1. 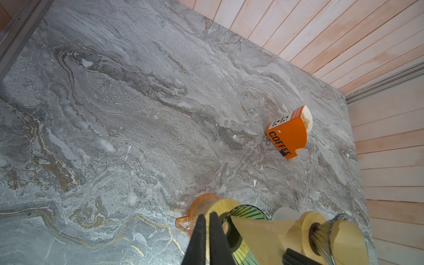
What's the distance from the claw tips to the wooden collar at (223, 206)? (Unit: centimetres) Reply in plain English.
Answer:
Something like 17.8 centimetres.
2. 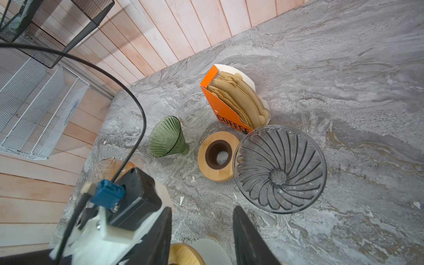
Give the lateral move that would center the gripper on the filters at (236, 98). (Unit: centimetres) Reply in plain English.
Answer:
Looks like 6.9 centimetres right.
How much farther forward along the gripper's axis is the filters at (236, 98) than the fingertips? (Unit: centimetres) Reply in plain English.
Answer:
21.5 centimetres from the fingertips.
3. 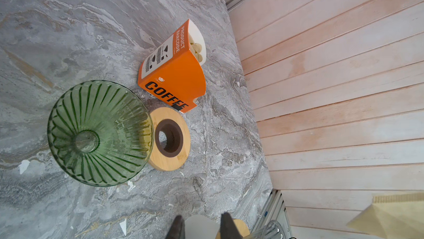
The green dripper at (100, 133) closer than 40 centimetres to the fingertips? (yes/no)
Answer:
yes
